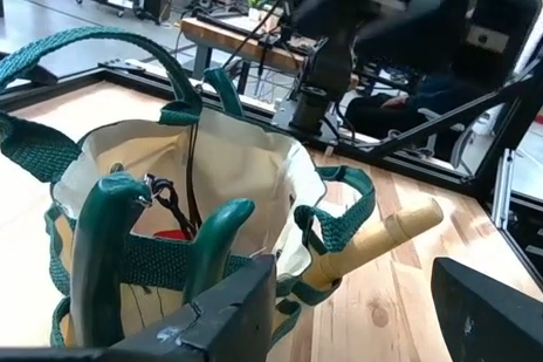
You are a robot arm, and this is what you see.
Suppose the planner flips the frame vertically. Which side, left or right, holds the teal loop handle seen at 35,145?
=> left
Would the teal loop handle seen at 35,145 be cut away before the middle if you cropped the photo bit by bit from its right side?
=> no
